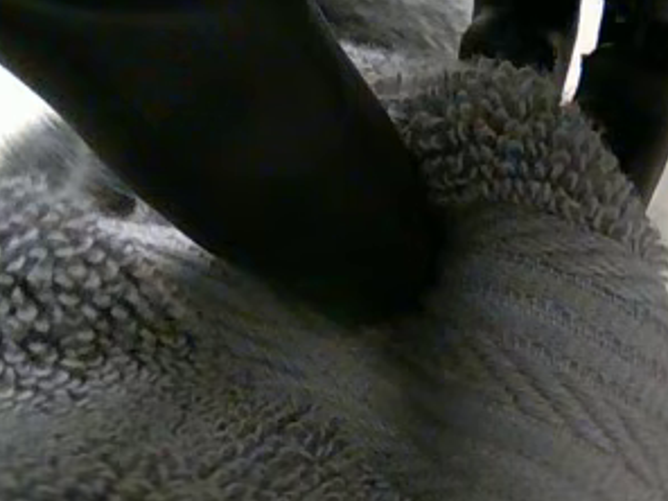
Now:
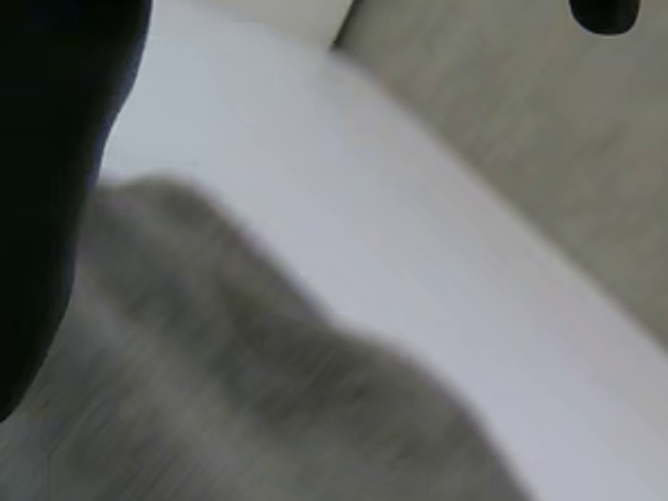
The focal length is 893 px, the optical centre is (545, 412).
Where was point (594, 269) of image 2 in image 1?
out of view
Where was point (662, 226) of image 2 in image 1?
out of view
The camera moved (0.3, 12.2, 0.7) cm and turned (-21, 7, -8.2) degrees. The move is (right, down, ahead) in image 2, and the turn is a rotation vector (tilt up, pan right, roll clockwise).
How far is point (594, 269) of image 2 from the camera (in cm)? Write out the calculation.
Match in image 1: out of view, so can't triangulate
Depth ≈ 81.1 cm
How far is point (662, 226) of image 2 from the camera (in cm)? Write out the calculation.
Match in image 1: out of view, so can't triangulate
Depth ≈ 77.1 cm
